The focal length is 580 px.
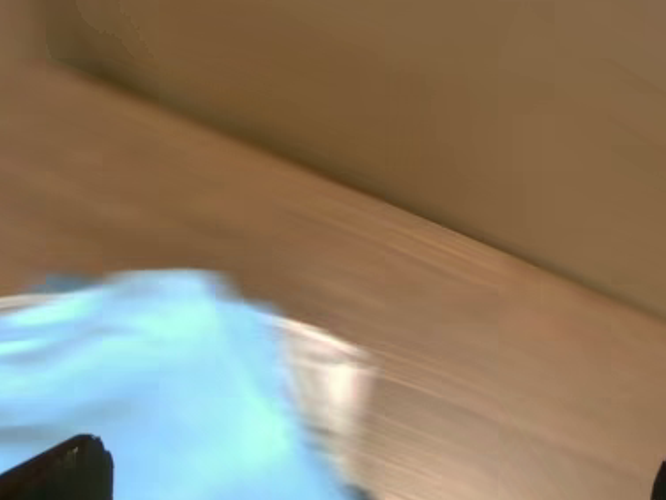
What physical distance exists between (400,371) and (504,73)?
25.4 centimetres

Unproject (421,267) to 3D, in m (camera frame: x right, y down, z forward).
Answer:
(0.084, 0.017, 0.538)

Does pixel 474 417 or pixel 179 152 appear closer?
pixel 474 417

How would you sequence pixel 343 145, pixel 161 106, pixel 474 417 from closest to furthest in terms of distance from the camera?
pixel 474 417, pixel 343 145, pixel 161 106

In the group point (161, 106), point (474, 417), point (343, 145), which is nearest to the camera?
point (474, 417)

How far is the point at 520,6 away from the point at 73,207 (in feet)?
1.281

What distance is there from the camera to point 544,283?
553 mm

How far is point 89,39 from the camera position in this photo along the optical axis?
53.3 cm

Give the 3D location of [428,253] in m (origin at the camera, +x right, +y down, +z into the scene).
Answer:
(0.093, 0.004, 0.547)

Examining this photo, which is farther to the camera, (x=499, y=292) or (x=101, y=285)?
(x=499, y=292)

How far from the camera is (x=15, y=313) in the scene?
0.430m

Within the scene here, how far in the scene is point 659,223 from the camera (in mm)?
463

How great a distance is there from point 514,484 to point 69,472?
445 mm

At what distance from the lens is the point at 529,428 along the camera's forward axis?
481 mm

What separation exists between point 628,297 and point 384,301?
0.847 ft

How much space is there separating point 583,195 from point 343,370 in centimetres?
25.0

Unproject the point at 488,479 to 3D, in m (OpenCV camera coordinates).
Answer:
(0.127, 0.188, 0.454)

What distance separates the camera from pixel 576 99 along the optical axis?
1.293ft

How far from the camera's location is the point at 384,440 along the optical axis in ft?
1.500

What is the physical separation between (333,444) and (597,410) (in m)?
0.246

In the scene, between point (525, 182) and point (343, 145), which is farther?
point (343, 145)

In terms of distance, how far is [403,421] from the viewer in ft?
1.532

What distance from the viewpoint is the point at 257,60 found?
47.6 centimetres
